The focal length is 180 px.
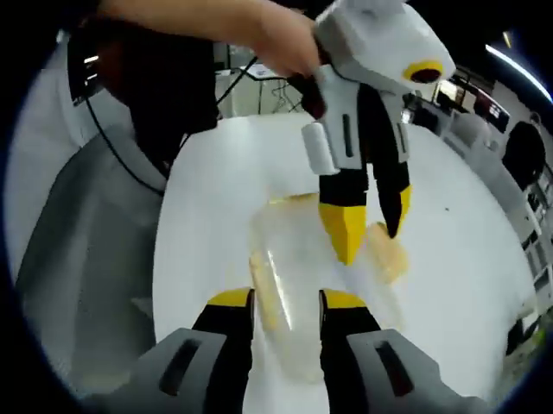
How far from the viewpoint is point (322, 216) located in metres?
0.122

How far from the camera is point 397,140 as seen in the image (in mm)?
118

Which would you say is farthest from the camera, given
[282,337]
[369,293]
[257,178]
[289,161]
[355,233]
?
[289,161]

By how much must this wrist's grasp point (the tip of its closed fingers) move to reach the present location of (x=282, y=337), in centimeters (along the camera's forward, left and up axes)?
(3.3, 1.3, -8.1)

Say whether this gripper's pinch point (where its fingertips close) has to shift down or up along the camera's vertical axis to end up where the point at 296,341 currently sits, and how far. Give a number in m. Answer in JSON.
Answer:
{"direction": "down", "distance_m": 0.085}

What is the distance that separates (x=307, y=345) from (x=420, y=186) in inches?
16.28

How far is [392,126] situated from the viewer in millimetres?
114

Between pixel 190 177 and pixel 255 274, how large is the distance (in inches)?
9.14

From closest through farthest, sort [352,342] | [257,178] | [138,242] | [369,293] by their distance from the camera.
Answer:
[352,342]
[369,293]
[138,242]
[257,178]

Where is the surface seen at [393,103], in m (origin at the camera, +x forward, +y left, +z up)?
(0.109, -0.088, 0.086)

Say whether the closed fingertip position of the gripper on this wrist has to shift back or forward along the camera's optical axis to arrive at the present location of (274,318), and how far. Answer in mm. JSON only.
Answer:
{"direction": "forward", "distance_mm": 47}

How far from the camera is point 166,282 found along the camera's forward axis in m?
0.186

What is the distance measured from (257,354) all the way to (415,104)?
5.416 meters

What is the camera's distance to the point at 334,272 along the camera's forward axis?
21.5cm

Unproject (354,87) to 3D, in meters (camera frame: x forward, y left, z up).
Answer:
(0.089, -0.044, 0.076)

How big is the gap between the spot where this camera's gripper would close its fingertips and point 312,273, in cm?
9.1

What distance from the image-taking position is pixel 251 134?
0.435 metres

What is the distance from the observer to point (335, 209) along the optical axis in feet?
0.359

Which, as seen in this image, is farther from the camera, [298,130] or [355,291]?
[298,130]

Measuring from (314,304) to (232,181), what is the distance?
0.782 ft

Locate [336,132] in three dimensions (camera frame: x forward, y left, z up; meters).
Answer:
(0.092, -0.029, 0.043)

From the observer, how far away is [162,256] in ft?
0.686

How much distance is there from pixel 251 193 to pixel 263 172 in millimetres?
57

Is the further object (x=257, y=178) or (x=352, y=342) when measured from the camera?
(x=257, y=178)

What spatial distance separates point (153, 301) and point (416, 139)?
0.910 m

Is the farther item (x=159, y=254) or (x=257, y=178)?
(x=257, y=178)

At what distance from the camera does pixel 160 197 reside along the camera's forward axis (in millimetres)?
292
